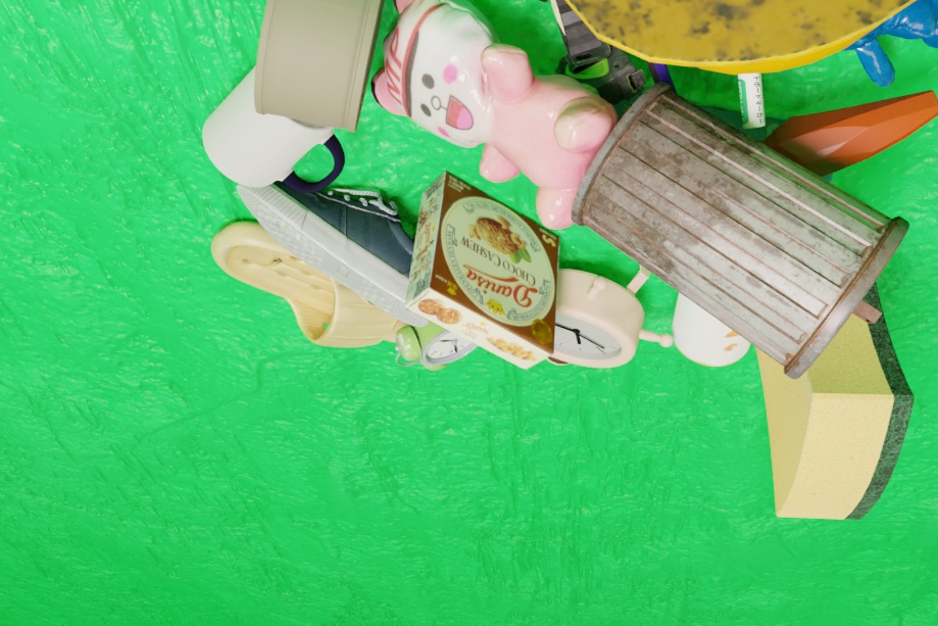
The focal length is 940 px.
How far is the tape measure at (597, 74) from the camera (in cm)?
73.5
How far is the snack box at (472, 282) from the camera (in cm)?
87.9
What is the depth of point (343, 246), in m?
0.859
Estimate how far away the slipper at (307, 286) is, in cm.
99.7
